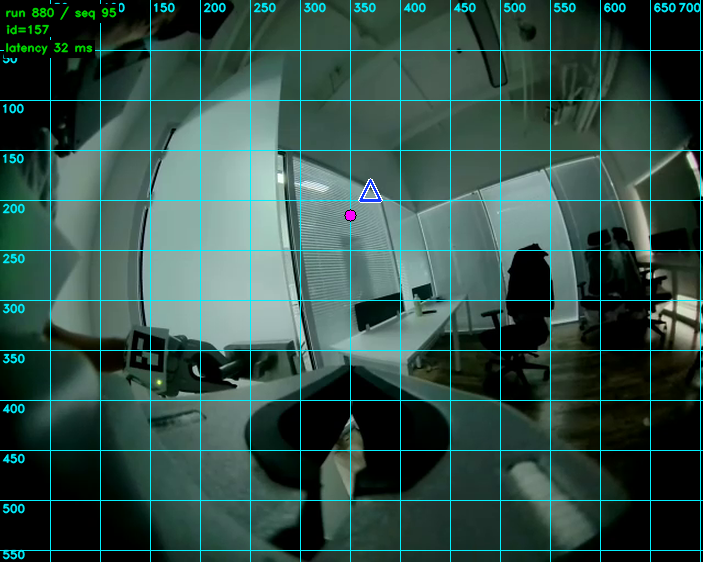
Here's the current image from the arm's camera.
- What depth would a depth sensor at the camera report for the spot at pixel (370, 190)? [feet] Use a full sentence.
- The spot at pixel (370, 190) is at a depth of 6.2 feet.
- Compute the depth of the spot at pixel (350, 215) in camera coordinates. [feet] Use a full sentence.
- The distance from the camera to the spot at pixel (350, 215) is 5.0 feet.
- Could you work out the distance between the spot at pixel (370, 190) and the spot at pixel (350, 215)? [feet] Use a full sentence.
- The spot at pixel (370, 190) and the spot at pixel (350, 215) are 2.1 feet apart.
